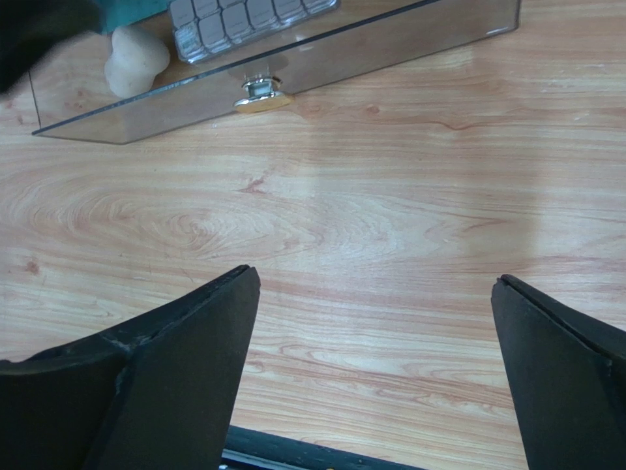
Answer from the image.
the grey gridded palette at (216, 25) distance from fingertips	27.1 centimeters
depth reading for the gold knob at (266, 98)	28.0 centimeters
required lateral move for the gold knob at (266, 98)	left
